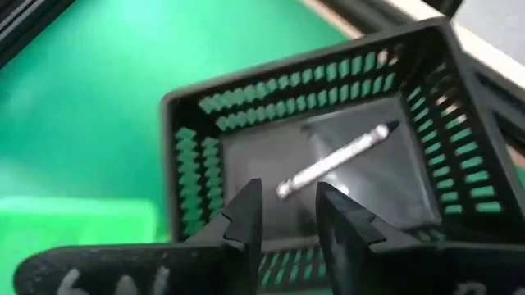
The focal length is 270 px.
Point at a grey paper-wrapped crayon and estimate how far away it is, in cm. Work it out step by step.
Position in the image: (333, 161)
Edge pixels: (277, 193), (398, 122)
Size in the image = sqrt((398 - 277)^2 + (193 - 122)^2) = 140 px
True size ≈ 9.1 cm
Depth = focal length * true size / size in the image = 270 * 9.1 / 140 = 17.6 cm
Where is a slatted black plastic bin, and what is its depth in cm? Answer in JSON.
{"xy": [197, 156], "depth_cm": 16.8}
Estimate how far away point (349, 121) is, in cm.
17.8
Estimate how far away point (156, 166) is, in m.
0.210
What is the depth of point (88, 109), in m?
0.242
